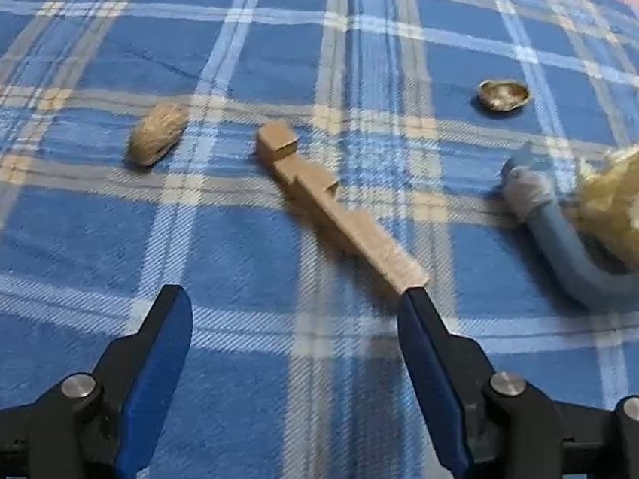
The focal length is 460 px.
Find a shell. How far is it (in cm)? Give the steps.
Location: (165, 122)
Edge pixels: (131, 162), (183, 104)
Size in the image = √((183 - 131)² + (162 - 104)²) = 78 px
Physical size ≈ 2.7 cm
Depth = focal length × physical size / size in the image = 460 × 2.7 / 78 = 15.9 cm
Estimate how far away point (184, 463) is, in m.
0.101
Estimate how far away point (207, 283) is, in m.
0.133
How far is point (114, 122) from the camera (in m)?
0.167
